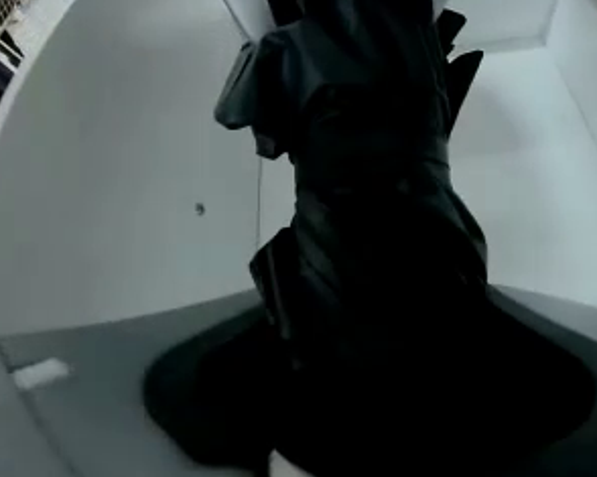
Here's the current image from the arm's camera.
Report the depth value at the folded black umbrella at (364, 155). Answer in centimeters. Format: JSON
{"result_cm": 9.3}
Kindly provide the distance between point (130, 291) and point (262, 17). Answer in centimeters. Format: JSON
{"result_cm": 14.5}
How far does point (528, 106) lie from the point of view of this shot? Answer in centimeters. Format: JSON
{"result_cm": 18.4}
Measure the straight-line distance from the folded black umbrella at (364, 155) to the open drawer at (565, 155). Answer in centimeters. Format: JSON
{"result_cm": 19.6}
